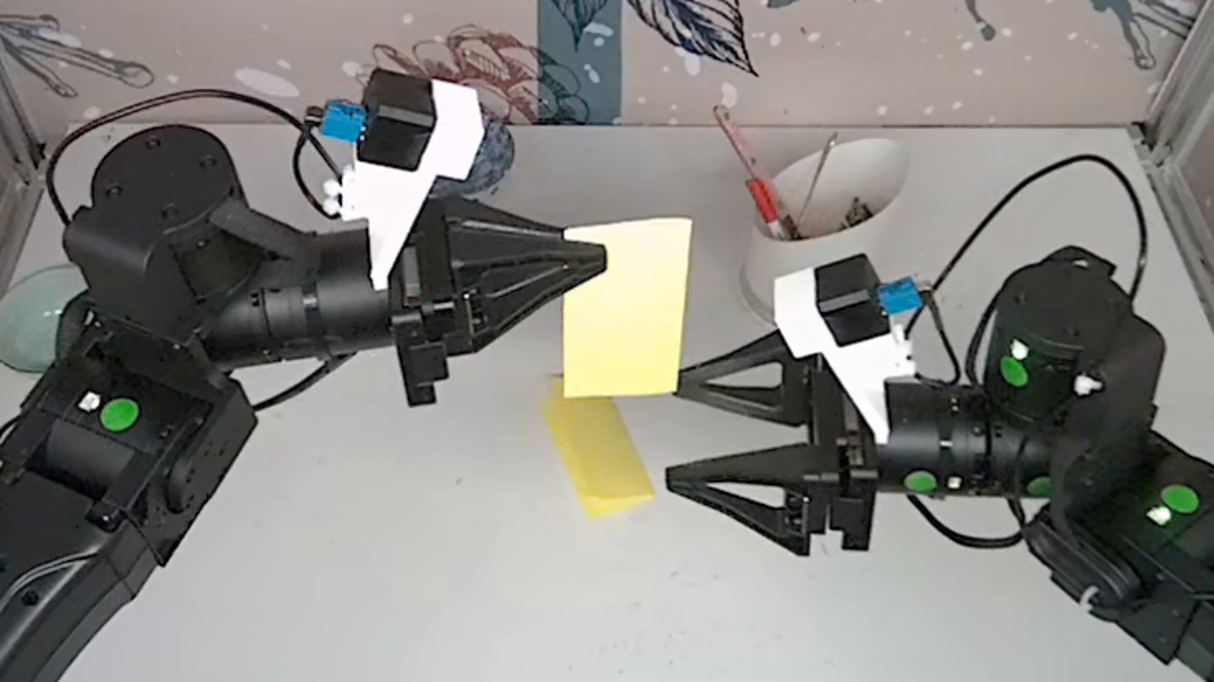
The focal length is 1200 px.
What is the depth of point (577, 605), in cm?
93.5
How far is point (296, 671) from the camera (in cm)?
93.7
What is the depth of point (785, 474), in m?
0.575
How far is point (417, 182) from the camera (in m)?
0.501
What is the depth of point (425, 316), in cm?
51.5
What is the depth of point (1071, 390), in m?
0.539
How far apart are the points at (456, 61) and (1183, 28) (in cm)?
73.3
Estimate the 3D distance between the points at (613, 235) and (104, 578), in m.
0.265
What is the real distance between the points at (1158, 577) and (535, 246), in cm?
30.8
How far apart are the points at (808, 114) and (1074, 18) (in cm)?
27.5
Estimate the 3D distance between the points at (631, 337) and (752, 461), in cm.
8.6
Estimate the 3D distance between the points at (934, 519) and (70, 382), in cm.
45.1
